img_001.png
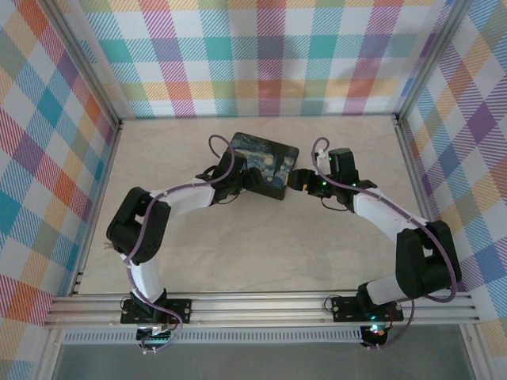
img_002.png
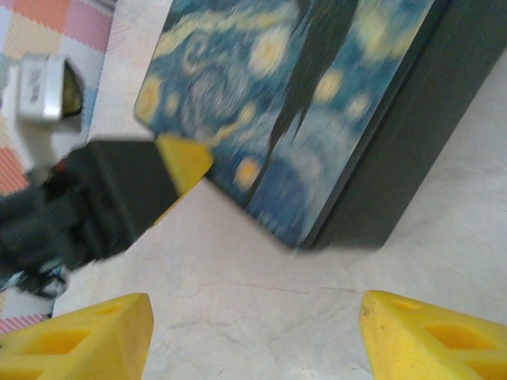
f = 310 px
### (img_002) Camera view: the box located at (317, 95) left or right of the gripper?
right

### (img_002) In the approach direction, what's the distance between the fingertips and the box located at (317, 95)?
about 8.8 cm

